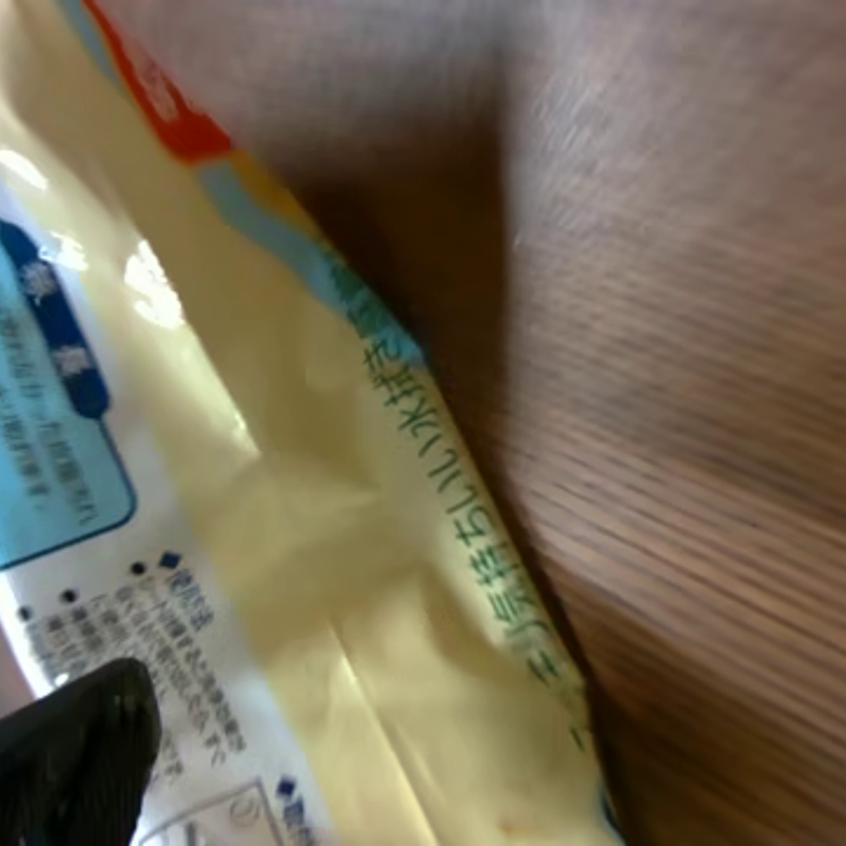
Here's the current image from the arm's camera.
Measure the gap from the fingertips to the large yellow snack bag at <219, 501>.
roughly 5.3 cm

